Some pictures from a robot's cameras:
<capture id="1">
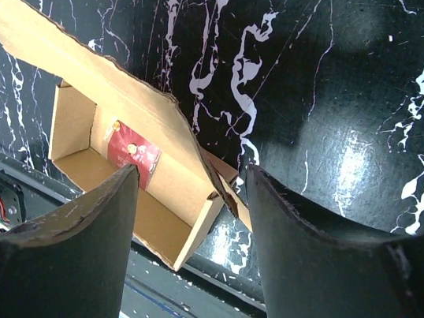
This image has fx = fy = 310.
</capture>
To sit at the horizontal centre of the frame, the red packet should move right.
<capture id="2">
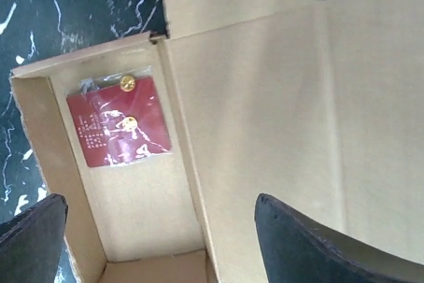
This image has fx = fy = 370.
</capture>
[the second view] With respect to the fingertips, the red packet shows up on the left side of the frame.
